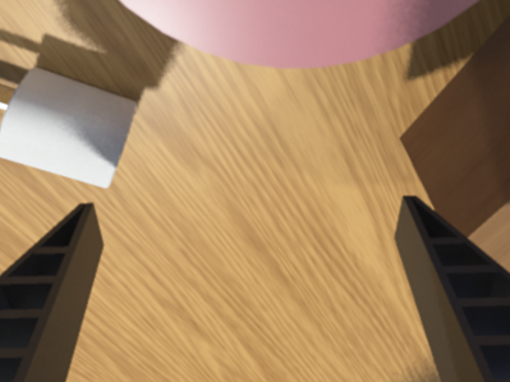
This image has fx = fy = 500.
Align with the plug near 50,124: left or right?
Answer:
Left
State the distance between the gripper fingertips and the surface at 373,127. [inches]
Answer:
~2.6 inches
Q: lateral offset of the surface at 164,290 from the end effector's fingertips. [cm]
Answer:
Left 3.6 centimetres
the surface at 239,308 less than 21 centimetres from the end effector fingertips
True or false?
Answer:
True
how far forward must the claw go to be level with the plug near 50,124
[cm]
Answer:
~2.3 centimetres
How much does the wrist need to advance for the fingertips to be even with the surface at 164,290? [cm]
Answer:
~5.0 centimetres
